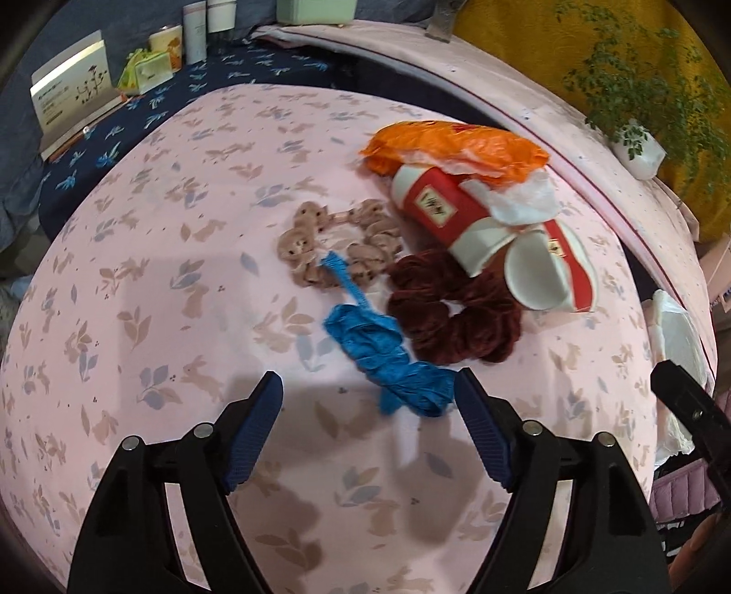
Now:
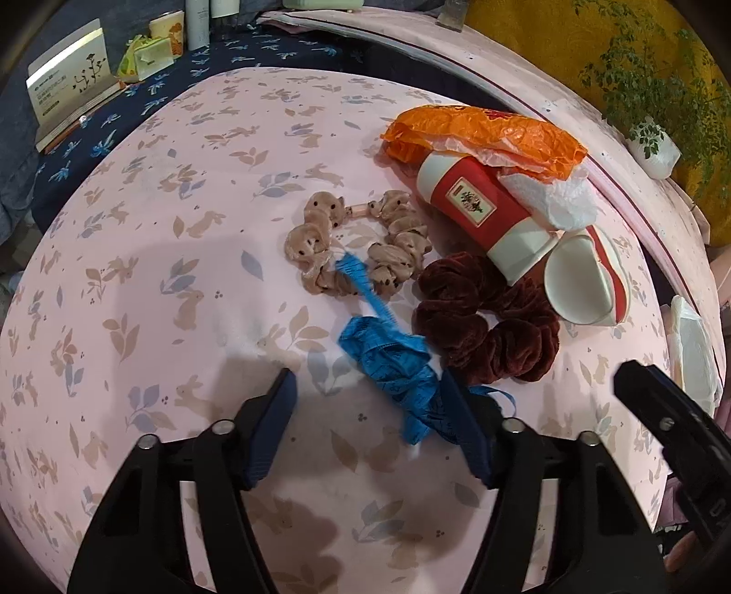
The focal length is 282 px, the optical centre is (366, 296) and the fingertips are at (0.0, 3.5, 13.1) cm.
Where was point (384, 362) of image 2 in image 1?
[362, 341]
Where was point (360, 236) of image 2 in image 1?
[342, 239]
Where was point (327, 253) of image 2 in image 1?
[313, 252]
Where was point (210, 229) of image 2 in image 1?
[213, 234]
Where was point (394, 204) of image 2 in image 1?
[370, 211]
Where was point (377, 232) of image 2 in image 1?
[356, 235]
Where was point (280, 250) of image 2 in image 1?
[273, 251]
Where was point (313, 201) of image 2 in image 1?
[301, 210]
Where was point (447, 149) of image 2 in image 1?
[415, 161]
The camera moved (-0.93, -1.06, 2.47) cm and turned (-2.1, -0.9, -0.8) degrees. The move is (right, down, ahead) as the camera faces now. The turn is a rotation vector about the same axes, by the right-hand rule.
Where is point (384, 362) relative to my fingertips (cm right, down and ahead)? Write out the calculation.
Match in image 1: (362, 341)
Lens distortion: small
Corrected for the turn = (362, 341) rotated by (2.1, 0.9, 0.8) degrees = (366, 330)
Parallax in y = 330 - 362 = -32 px
Pixels from centre = 330 - 296 = 34 px
Depth = (focal length * move down - pixels from centre * move ahead) / parallax = (282 * (-1.06) - 34 * 2.47) / (-32) = (-298.92 - 83.98) / (-32) = -382.9 / (-32) = 12.0 cm
Right of the camera = (x - centre x) * depth / focal length = (384 - 366) * 12.0 / 282 = 0.8 cm
Down from the camera = (y - centre y) * depth / focal length = (362 - 296) * 12.0 / 282 = 2.8 cm
From the fingertips = (right, down, depth) - fingertips = (0.8, 2.8, 12.0) - (0.0, 3.5, 13.1) = (0.8, -0.7, -1.1) cm
If I closed now, would that point be between the fingertips? yes
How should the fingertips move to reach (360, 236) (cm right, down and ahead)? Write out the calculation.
Match in image 1: (342, 239)
Lens distortion: small
Corrected for the turn = (342, 239) rotated by (2.1, 0.9, 0.8) degrees = (347, 228)
Parallax in x = 347 - 360 = -13 px
Pixels from centre = 347 - 366 = -19 px
Depth = (focal length * move right - pixels from centre * move ahead) / parallax = (282 * (-0.93) - (-19) * 2.47) / (-13) = (-262.26 - (-46.93)) / (-13) = -215.33 / (-13) = 16.6 cm
Right of the camera = (x - centre x) * depth / focal length = (360 - 366) * 16.6 / 282 = -0.4 cm
Down from the camera = (y - centre y) * depth / focal length = (236 - 296) * 16.6 / 282 = -3.5 cm
From the fingertips = (right, down, depth) - fingertips = (-0.4, -3.5, 16.6) - (0.0, 3.5, 13.1) = (-0.4, -7.0, 3.5) cm
If I closed now, would that point be between the fingertips? no
